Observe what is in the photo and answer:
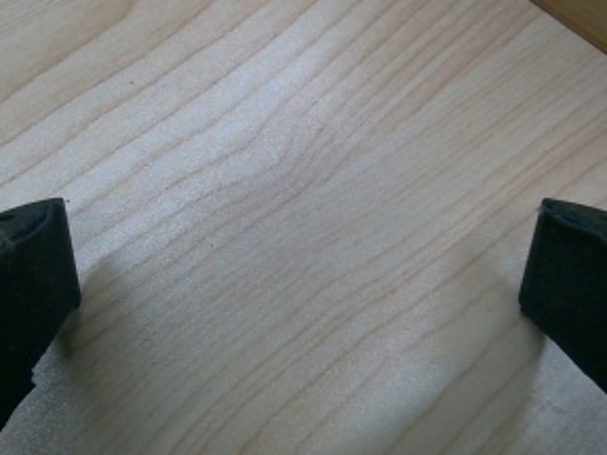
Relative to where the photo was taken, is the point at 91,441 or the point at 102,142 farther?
the point at 102,142

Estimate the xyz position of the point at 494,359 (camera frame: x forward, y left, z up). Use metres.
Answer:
(0.094, -0.038, -0.026)

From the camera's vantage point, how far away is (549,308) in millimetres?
83

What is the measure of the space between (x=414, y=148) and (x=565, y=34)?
0.192 ft

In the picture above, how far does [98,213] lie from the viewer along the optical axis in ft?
0.323

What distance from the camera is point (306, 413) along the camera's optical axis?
3.43 inches

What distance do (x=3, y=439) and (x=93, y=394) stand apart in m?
0.018

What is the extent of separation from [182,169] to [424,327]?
63 mm

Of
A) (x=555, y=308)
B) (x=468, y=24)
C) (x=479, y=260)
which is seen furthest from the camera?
(x=468, y=24)

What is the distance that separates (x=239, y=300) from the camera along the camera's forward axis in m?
0.094

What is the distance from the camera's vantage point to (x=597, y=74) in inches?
4.90

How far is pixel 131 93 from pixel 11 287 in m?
0.064

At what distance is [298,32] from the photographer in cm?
12.2

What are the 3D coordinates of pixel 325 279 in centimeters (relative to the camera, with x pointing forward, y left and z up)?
(9.8, -0.4, -1.1)

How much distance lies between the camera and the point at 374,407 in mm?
89

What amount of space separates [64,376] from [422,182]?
87 millimetres

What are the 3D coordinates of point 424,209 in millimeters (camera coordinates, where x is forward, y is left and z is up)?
(106, -27, 4)

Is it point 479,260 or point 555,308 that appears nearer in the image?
point 555,308

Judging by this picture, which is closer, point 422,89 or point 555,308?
point 555,308

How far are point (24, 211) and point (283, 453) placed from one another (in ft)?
0.208

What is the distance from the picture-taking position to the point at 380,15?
0.127m

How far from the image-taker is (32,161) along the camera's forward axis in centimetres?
10.2

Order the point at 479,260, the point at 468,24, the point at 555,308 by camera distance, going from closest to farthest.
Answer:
the point at 555,308 → the point at 479,260 → the point at 468,24
